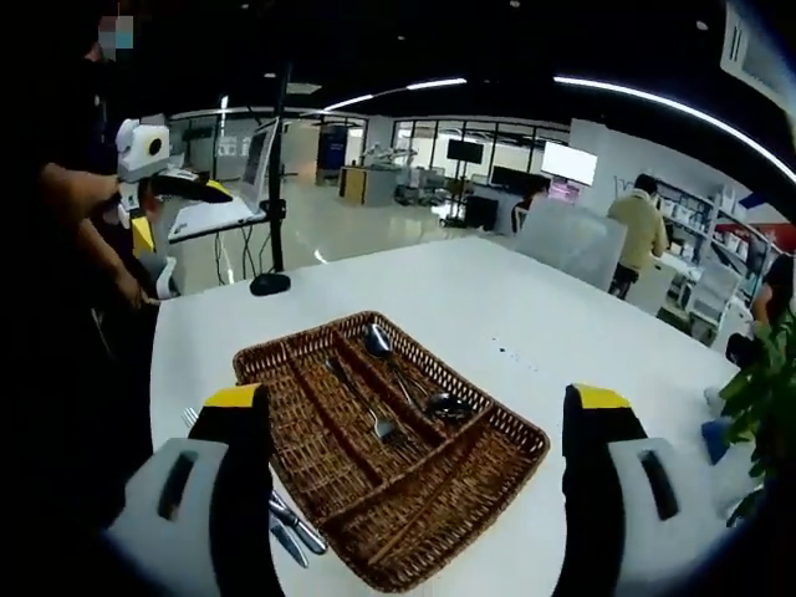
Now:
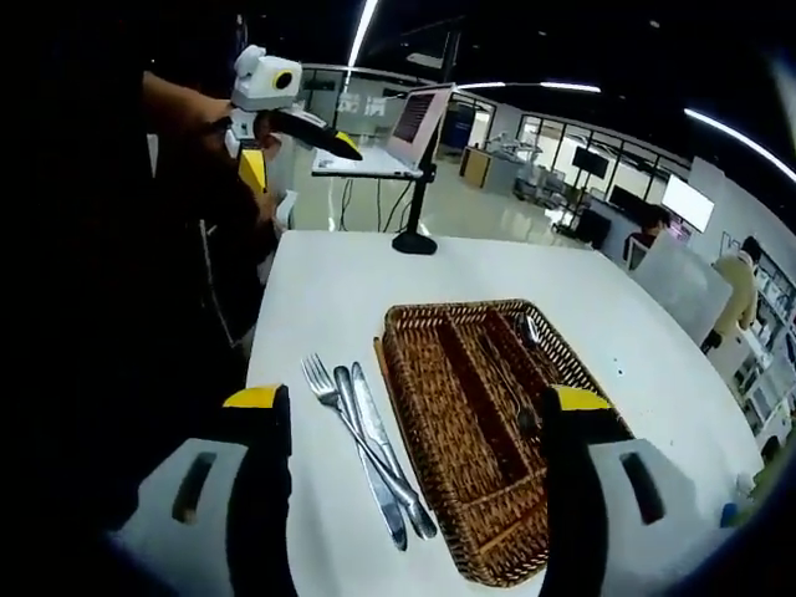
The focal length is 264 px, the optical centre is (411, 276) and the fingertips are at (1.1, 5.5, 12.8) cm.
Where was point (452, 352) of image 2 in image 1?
[301, 380]
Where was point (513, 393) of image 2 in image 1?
[368, 405]
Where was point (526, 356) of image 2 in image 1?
[370, 367]
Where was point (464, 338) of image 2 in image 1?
[311, 364]
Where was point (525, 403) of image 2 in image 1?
[384, 411]
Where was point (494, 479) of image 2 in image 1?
[364, 490]
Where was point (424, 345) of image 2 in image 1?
[278, 379]
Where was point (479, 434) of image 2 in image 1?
[340, 451]
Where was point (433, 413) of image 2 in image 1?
[293, 440]
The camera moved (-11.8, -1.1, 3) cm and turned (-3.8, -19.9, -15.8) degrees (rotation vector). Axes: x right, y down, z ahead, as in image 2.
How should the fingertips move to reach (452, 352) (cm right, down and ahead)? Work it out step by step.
Match in image 1: (301, 380)
Lens distortion: too large to triangulate
Estimated depth ≈ 33.8 cm
Right of the camera ≈ 5.3 cm
Down from the camera ≈ 10.1 cm
Offset = (right, down, depth) − fingertips = (5.3, 10.1, 33.8) − (1.1, 5.5, 12.8) = (4.2, 4.6, 21.0) cm
Between the fingers? no
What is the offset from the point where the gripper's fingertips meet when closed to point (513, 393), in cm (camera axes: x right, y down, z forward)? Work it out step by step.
Match in image 1: (368, 405)
Lens distortion: too large to triangulate
Estimated depth ≈ 30.5 cm
Right of the camera ≈ 13.3 cm
Down from the camera ≈ 15.4 cm
Offset = (right, down, depth) − fingertips = (13.3, 15.4, 30.5) − (1.1, 5.5, 12.8) = (12.2, 9.9, 17.7) cm
Between the fingers? no
